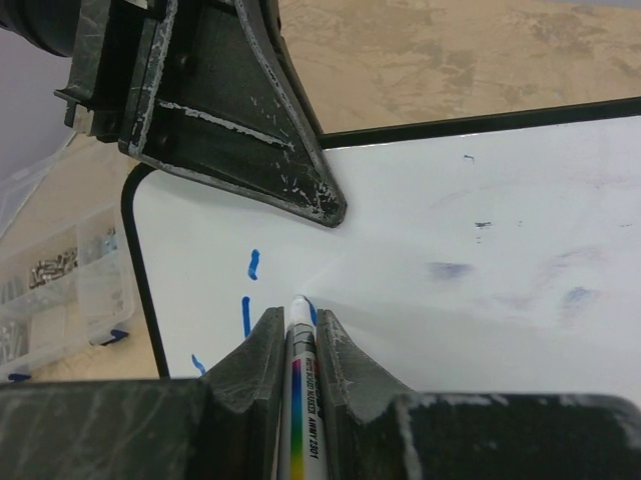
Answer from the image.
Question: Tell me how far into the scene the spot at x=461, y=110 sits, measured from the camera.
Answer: 0.408 metres.

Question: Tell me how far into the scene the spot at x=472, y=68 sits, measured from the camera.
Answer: 0.424 metres.

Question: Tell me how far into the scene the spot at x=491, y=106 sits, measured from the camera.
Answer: 0.402 metres.

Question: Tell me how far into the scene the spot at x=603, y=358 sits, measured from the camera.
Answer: 0.166 metres.

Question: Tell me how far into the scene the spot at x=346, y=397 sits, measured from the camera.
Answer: 0.074 metres.

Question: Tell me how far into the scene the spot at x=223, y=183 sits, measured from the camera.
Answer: 0.161 metres.

